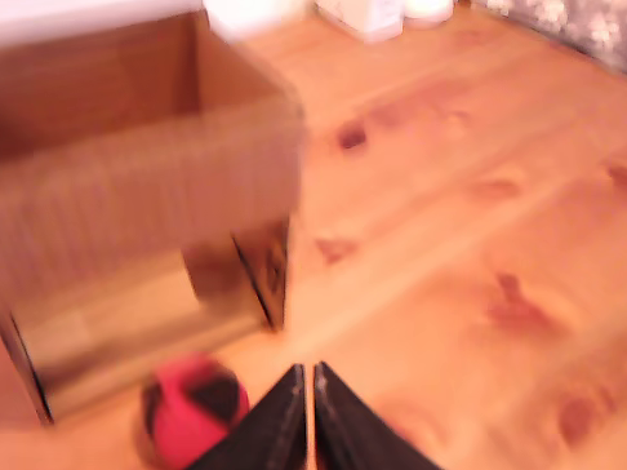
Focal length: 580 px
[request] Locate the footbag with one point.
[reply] (191, 409)
